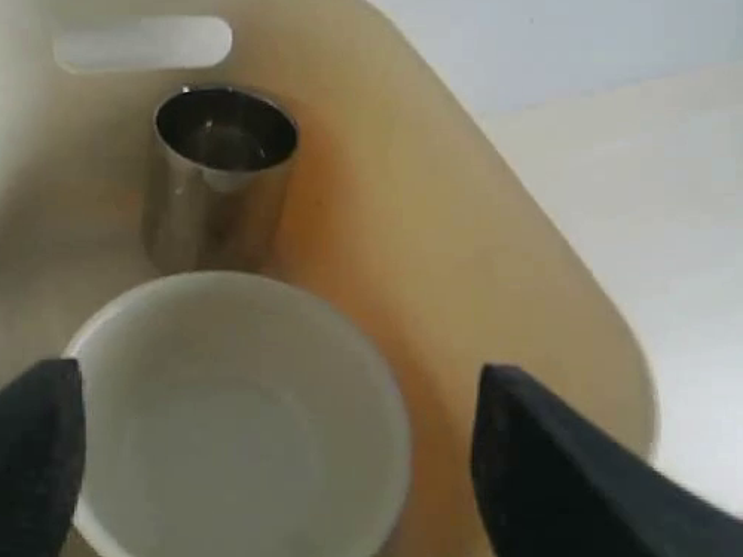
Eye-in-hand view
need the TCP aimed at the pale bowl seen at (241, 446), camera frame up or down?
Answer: down
